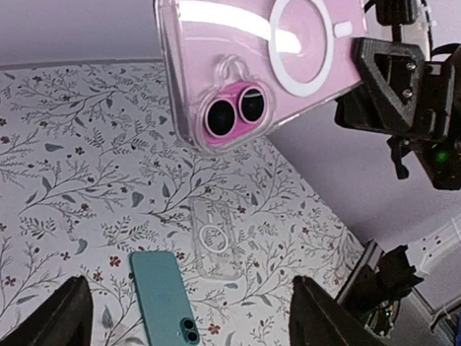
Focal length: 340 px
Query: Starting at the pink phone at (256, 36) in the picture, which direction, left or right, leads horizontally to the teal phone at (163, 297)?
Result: left
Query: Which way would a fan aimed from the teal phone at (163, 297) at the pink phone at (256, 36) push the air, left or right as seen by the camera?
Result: right
